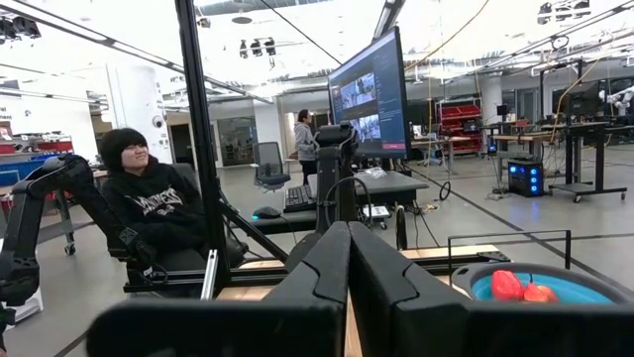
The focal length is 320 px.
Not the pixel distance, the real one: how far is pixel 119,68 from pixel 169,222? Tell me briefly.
Pixel 119,68 and pixel 169,222 sit about 3.06 m from each other.
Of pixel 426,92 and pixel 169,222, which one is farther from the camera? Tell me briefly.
Given pixel 169,222 and pixel 426,92, the farther one from the lens is pixel 426,92.
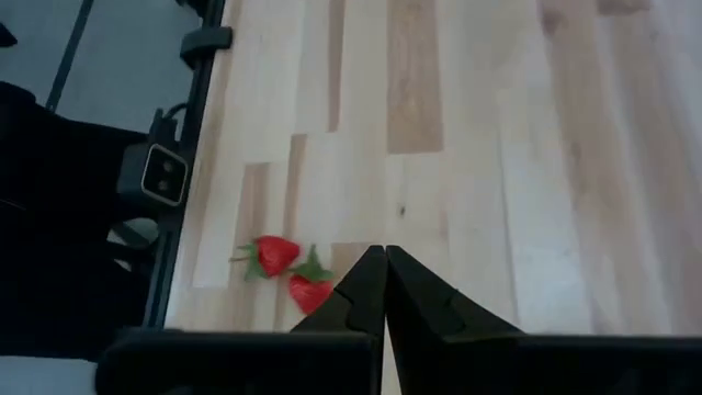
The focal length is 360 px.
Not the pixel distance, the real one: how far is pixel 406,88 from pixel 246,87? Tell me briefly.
Pixel 406,88 and pixel 246,87 sit about 0.16 m from each other.
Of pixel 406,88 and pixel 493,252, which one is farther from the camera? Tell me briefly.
Given pixel 493,252 and pixel 406,88, the farther one from the lens is pixel 406,88.
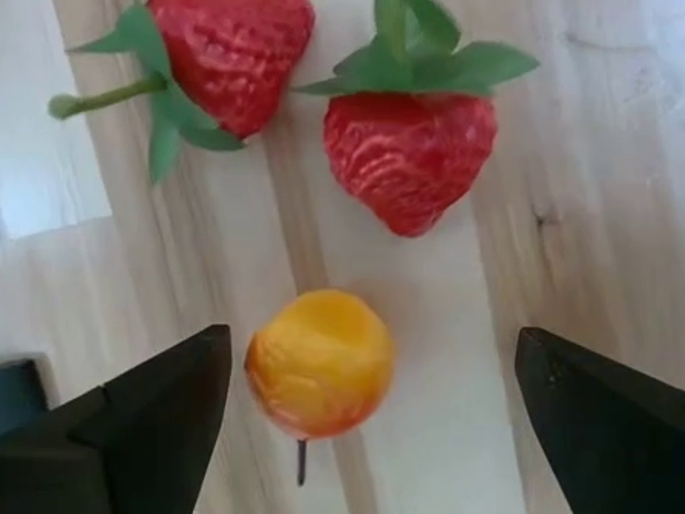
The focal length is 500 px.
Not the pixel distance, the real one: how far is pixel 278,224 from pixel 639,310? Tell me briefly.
Pixel 278,224 and pixel 639,310 sit about 0.08 m from each other.
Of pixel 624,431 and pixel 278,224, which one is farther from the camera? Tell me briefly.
Given pixel 278,224 and pixel 624,431, the farther one from the lens is pixel 278,224.
